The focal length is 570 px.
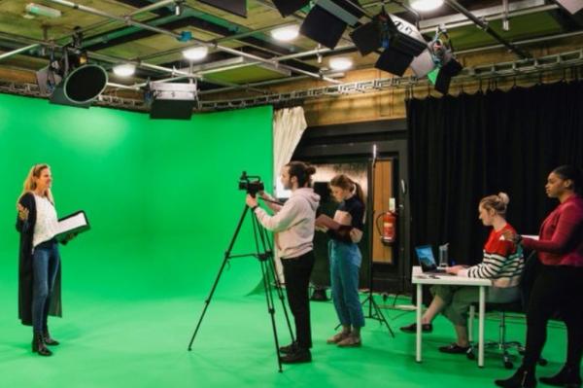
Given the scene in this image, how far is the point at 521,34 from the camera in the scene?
5652 mm

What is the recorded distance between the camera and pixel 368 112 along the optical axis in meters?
7.39

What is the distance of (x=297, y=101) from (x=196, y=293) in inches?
114

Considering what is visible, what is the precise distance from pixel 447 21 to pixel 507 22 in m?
0.61

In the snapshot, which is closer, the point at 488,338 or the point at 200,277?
the point at 488,338

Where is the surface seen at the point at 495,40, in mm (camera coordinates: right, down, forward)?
(2110, -1592, 5922)

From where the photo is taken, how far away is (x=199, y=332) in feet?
17.2

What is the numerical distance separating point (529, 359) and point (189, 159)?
5.87 metres

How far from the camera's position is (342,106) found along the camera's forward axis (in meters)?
7.62

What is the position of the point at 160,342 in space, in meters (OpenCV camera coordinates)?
(-1.10, 1.25, 4.82)

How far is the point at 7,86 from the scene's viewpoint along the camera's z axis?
7.05 metres

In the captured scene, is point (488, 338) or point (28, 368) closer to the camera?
point (28, 368)

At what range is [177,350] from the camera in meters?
4.59

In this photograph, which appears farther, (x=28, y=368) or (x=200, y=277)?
(x=200, y=277)

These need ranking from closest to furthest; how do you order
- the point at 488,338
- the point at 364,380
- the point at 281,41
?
the point at 364,380, the point at 488,338, the point at 281,41

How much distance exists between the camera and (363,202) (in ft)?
15.3

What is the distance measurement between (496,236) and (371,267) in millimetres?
1751

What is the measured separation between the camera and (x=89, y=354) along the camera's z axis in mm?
4461

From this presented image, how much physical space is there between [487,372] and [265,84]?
5.15m

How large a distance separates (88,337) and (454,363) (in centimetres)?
307

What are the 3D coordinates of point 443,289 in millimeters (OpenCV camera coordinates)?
(1172, 734, 4402)

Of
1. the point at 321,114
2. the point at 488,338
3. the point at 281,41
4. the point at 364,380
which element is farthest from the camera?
the point at 321,114

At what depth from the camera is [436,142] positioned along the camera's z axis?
21.4 ft
